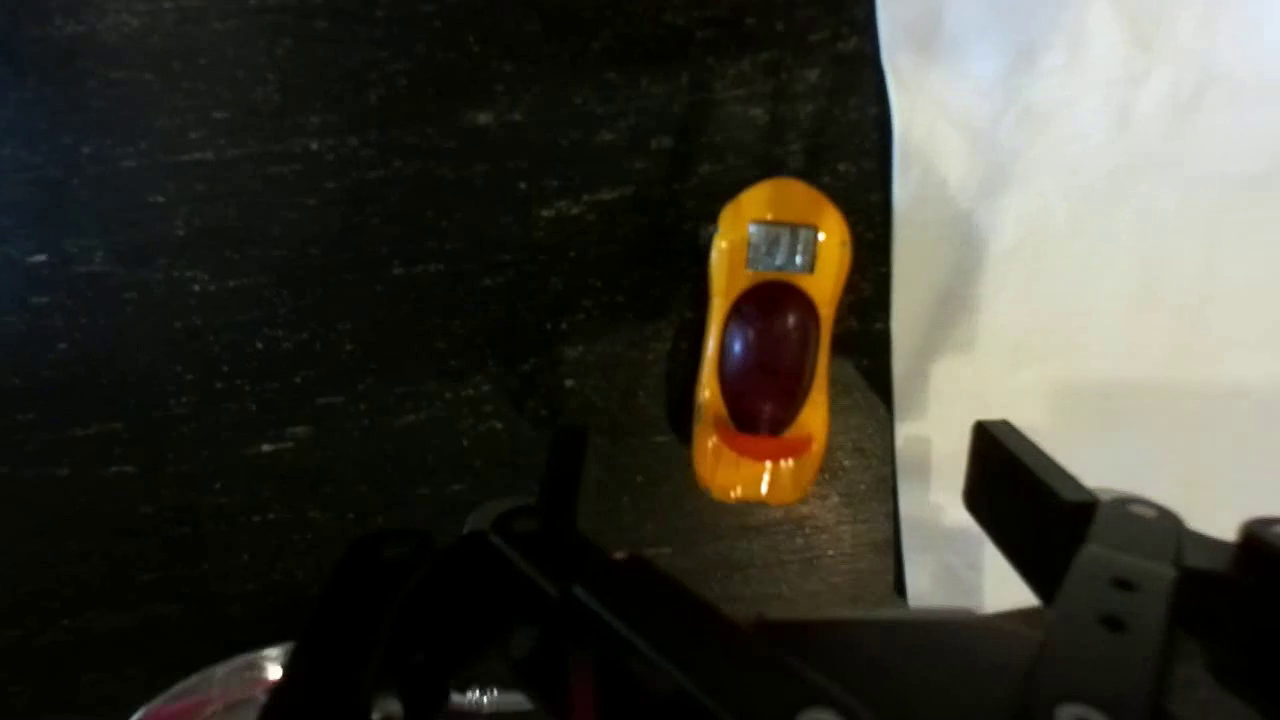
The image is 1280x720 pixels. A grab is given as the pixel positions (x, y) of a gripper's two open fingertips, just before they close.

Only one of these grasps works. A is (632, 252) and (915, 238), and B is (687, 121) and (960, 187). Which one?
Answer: A

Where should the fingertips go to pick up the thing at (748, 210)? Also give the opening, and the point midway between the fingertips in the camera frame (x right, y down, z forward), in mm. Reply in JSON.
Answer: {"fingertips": [[651, 327], [871, 343]], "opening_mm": 52, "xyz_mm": [27, -7, 170]}

